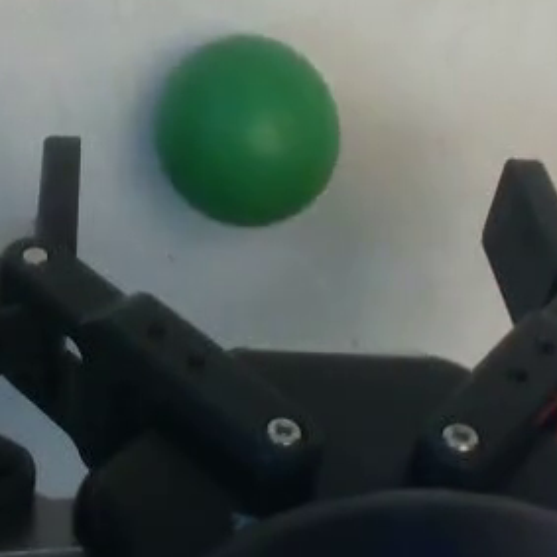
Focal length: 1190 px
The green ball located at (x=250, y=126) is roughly 4.1 cm across.
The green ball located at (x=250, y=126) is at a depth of 25.9 cm.
